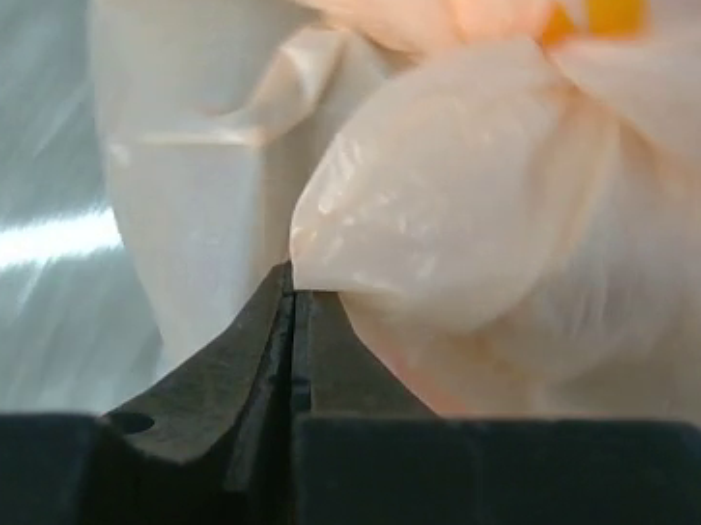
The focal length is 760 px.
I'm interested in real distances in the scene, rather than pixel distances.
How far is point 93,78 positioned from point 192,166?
0.258 feet

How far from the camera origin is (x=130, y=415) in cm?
7.9

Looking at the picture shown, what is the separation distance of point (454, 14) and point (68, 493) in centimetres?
18.1

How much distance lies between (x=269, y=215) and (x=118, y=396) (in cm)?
11.0

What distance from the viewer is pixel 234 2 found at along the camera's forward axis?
0.784 feet

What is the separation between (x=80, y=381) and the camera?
0.282 metres

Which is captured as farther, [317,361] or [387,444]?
[317,361]

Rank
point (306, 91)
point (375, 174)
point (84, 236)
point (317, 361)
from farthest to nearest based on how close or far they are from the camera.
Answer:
point (84, 236)
point (306, 91)
point (375, 174)
point (317, 361)

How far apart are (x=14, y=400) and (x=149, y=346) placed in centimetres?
5.8

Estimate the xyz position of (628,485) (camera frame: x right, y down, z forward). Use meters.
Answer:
(0.012, 0.009, 0.033)

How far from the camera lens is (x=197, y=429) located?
0.074m

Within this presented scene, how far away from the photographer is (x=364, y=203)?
148 millimetres

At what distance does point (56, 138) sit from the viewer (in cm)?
27.7

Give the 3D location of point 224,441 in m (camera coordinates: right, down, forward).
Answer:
(-0.011, 0.016, 0.069)

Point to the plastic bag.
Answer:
(466, 195)

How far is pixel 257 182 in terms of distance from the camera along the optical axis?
213 millimetres

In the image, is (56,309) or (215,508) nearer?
(215,508)

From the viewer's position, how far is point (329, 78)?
21.4cm
